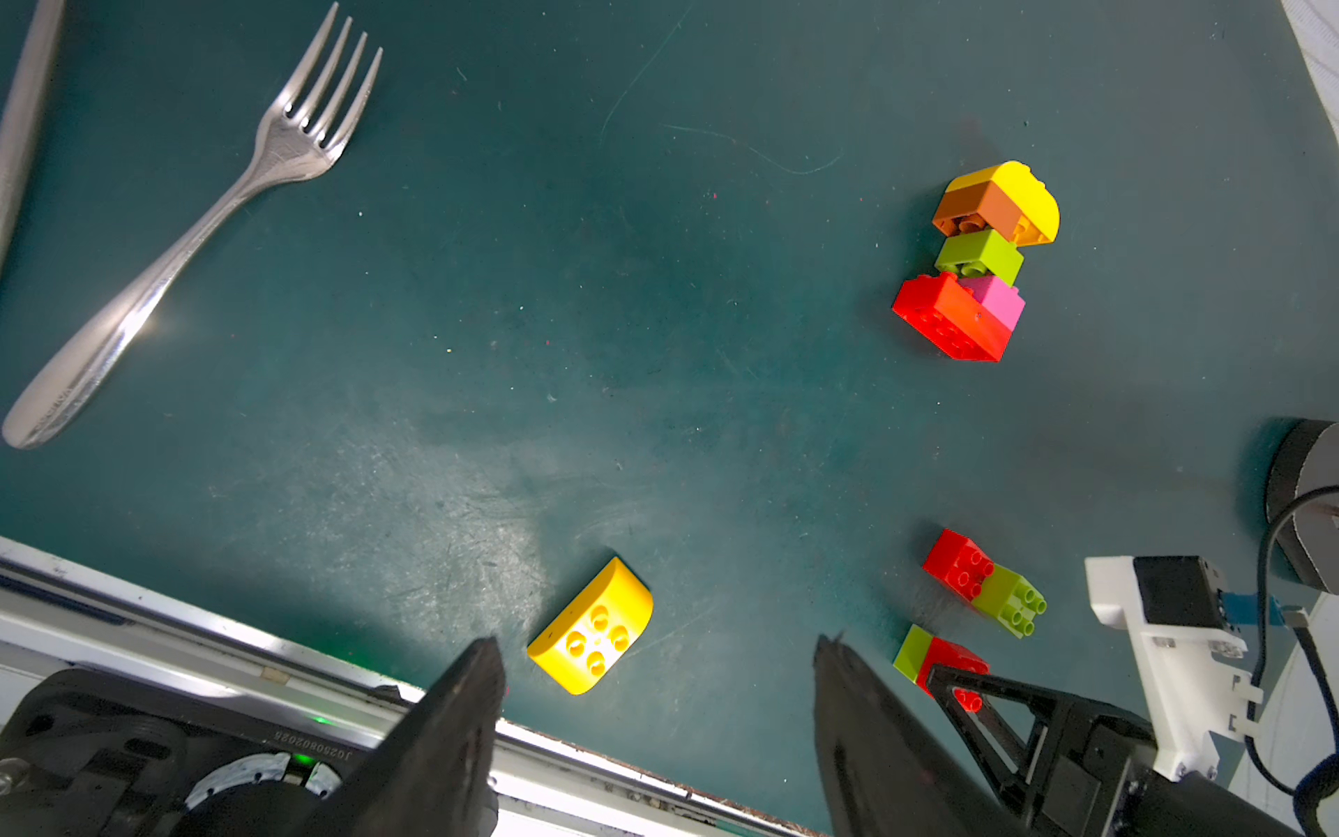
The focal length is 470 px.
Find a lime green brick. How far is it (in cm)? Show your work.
Position in the image: (1011, 600)
Endpoints: (983, 581), (1034, 617)
Span in the image = √((1034 - 983)² + (617 - 581)²) = 62 px
Actual span ≈ 3.9 cm
Distance = focal length · actual span / span in the image = 470 · 3.9 / 62 = 29.6 cm
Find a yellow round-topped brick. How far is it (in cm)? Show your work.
Position in the image: (602, 623)
Endpoints: (570, 604), (622, 654)
Span in the image = √((622 - 570)² + (654 - 604)²) = 72 px
Actual span ≈ 3.5 cm
Distance = focal length · actual span / span in the image = 470 · 3.5 / 72 = 22.8 cm
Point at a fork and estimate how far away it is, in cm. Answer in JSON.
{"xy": [300, 149], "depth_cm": 18.7}
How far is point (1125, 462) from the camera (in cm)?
37.9
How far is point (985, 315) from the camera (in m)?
0.266
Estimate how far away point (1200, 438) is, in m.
0.407
